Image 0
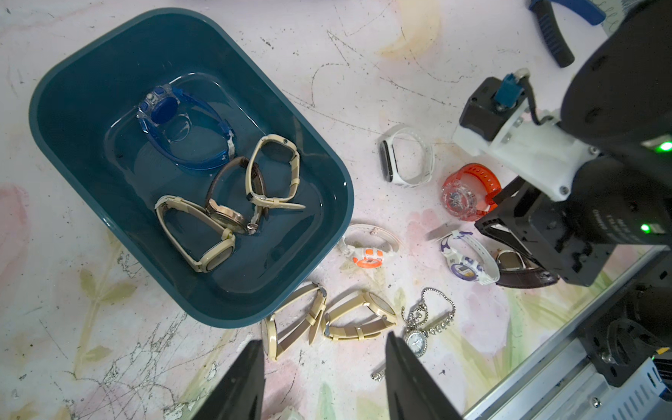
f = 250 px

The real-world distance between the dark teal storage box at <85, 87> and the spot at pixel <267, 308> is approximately 23.4 cm.
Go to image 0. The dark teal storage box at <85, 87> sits 20.8 cm from the camera.
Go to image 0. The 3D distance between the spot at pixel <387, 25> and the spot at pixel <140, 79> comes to 29.9 cm.
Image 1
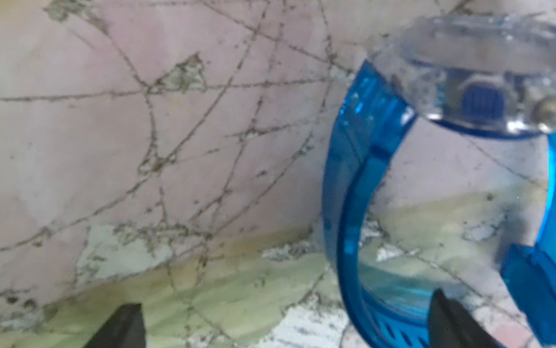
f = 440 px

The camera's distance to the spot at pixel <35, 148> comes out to 9.2 cm.
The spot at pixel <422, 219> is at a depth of 12.1 cm.
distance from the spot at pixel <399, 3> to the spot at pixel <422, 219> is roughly 5.4 cm
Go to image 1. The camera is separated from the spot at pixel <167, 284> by 11.1 cm.
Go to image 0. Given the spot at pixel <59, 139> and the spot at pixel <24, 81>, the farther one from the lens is the spot at pixel <24, 81>.
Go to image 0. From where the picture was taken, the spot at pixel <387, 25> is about 34.1 cm away.
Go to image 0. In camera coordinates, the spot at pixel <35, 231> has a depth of 21.8 cm.
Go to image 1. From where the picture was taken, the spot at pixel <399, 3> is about 9.7 cm away.
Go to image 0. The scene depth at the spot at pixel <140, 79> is 23.9 cm.
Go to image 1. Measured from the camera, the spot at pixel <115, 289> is 10.9 cm away.
